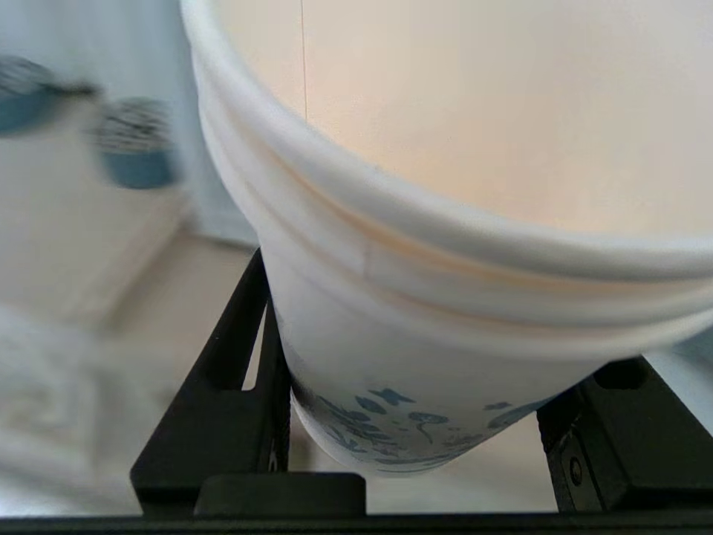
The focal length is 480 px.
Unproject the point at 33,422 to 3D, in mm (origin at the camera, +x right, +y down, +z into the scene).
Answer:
(-575, 276, 869)

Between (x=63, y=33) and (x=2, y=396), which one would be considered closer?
(x=63, y=33)

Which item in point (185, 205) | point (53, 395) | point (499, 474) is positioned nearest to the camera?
point (499, 474)

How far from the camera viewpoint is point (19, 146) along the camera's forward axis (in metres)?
0.62

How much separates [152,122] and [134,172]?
69mm

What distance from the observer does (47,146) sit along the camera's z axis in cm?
61.9

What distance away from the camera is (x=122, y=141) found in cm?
54.3

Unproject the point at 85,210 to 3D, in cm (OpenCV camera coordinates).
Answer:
(-29.7, -6.2, 53.7)

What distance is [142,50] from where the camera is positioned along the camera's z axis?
56.1 centimetres

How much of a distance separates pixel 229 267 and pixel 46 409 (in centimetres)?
62.4

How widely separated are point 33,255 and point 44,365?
15.77 inches

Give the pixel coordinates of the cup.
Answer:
(482, 245)

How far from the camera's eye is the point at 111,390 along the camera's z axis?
77.5cm

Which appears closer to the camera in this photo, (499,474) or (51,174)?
(499,474)

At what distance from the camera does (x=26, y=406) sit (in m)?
0.88

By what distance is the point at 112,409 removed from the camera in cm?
79.3

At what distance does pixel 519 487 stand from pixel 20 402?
90.7 cm

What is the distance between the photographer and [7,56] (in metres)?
0.67
